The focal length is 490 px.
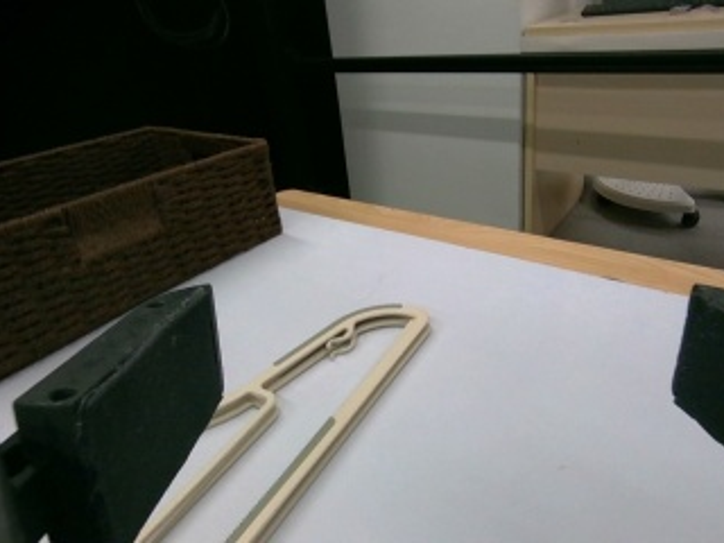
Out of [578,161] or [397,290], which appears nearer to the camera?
[397,290]

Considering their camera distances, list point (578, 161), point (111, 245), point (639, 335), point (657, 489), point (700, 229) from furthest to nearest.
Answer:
point (700, 229) → point (578, 161) → point (111, 245) → point (639, 335) → point (657, 489)

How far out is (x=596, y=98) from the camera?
131.6 centimetres

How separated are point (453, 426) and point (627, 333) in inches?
6.48

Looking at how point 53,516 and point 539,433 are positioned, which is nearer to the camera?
point 53,516

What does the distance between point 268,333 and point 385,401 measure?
143 mm

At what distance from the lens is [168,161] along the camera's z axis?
734 millimetres

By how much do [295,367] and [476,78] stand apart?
1331 millimetres

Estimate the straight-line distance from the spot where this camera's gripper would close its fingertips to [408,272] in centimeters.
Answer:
39.5

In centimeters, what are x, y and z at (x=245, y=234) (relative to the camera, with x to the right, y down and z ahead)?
(-13.5, -4.4, 59.1)

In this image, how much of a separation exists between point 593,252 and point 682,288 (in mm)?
100

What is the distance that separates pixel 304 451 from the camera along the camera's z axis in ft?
1.044

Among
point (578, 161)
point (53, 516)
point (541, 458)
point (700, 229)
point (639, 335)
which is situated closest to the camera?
point (53, 516)

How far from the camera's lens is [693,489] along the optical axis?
0.828ft

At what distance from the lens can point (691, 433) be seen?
0.929 ft

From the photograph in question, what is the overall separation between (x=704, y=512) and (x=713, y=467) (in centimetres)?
3.3

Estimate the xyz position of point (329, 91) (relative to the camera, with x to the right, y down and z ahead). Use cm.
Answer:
(-10.1, -56.8, 156.4)

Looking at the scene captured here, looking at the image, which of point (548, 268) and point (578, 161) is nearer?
point (548, 268)

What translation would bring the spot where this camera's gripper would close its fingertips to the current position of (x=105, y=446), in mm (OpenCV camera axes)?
(-51, 16, -46)

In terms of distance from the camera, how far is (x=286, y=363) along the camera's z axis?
15.44 inches

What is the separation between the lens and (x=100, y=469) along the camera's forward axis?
64 millimetres

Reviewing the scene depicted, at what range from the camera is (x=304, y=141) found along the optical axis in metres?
1.550

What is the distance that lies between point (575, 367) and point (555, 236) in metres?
1.533

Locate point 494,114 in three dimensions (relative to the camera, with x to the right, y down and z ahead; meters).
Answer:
(0.411, -0.487, 1.493)

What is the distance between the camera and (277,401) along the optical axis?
37.0 cm

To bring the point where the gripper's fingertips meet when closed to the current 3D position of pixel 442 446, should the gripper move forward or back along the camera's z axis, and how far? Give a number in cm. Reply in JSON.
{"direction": "forward", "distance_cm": 19.7}

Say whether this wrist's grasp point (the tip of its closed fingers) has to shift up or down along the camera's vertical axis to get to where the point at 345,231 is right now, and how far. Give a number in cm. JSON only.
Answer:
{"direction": "up", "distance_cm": 5.5}
